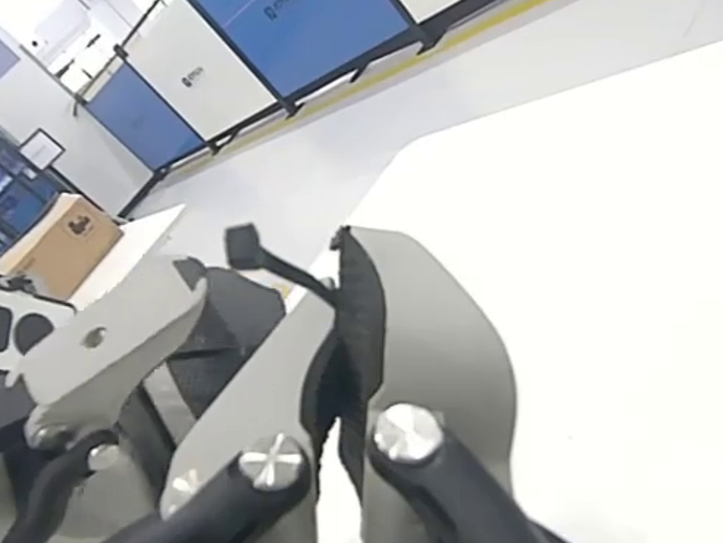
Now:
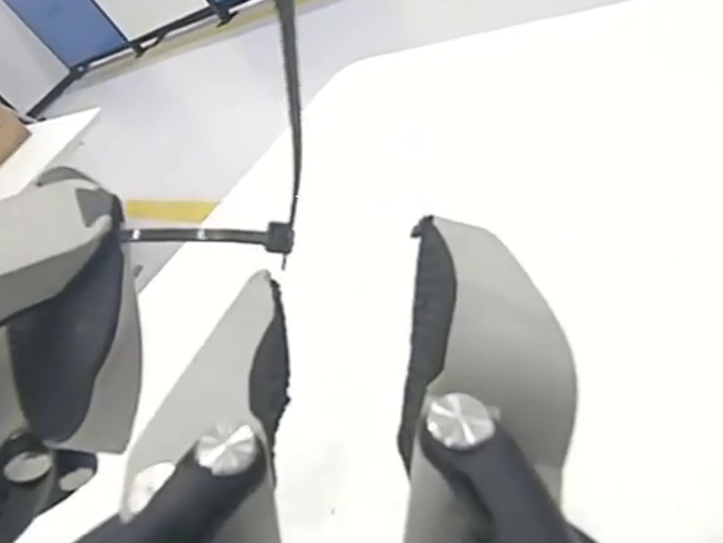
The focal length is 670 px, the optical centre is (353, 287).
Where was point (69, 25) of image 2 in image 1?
[152, 133]
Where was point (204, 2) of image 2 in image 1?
[272, 98]
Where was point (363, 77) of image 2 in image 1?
[423, 153]
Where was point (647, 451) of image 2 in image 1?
[722, 481]
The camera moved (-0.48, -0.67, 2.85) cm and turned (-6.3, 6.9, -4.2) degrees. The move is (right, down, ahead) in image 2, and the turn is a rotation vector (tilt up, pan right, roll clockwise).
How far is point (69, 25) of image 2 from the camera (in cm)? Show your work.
Same point in image 1: (152, 133)
Lens distortion: small
Corrected for the turn = (152, 133) rotated by (6.3, -6.9, 4.2) degrees = (67, 25)
Shift in x = 67 − 69 = -2 px, too small to triangulate
Depth ≈ 431.2 cm
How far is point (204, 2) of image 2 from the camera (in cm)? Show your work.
Same point in image 1: (272, 98)
Lens distortion: small
Corrected for the turn = (272, 98) rotated by (6.3, -6.9, 4.2) degrees = (202, 2)
Shift in x = 202 − 204 = -2 px, too small to triangulate
Depth ≈ 358.2 cm
